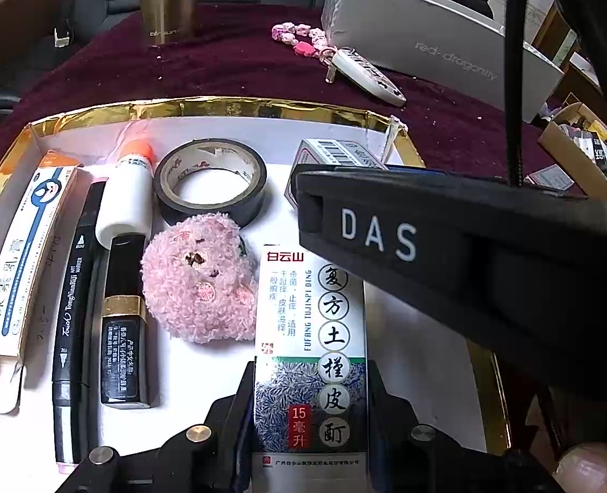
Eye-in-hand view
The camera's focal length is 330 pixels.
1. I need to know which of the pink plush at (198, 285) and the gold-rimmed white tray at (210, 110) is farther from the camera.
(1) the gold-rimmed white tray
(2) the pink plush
(1) the gold-rimmed white tray
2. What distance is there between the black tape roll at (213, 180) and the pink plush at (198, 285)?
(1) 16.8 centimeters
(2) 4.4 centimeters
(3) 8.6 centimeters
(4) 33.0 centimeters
(3) 8.6 centimeters
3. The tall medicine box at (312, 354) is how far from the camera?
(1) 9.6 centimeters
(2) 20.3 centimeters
(1) 9.6 centimeters
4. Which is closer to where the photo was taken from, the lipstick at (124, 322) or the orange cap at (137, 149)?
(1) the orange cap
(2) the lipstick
(2) the lipstick
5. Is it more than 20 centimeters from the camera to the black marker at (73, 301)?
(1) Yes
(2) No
(2) No
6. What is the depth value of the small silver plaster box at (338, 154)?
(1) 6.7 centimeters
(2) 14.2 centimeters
(2) 14.2 centimeters
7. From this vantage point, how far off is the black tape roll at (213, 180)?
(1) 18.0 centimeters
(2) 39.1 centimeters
(1) 18.0 centimeters
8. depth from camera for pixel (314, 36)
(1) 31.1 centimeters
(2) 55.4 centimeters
(1) 31.1 centimeters
